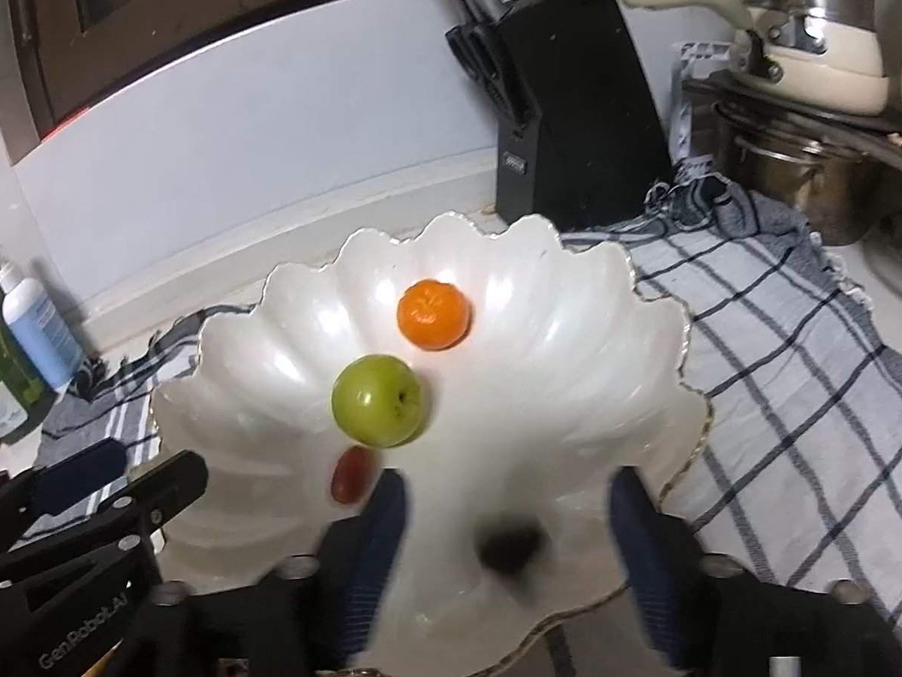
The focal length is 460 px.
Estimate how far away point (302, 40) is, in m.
0.316
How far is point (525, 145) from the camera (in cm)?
35.9
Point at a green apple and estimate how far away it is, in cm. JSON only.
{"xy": [377, 393], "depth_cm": 22.4}
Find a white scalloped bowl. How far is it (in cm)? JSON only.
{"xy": [560, 389], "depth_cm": 26.3}
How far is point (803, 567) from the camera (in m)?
0.170
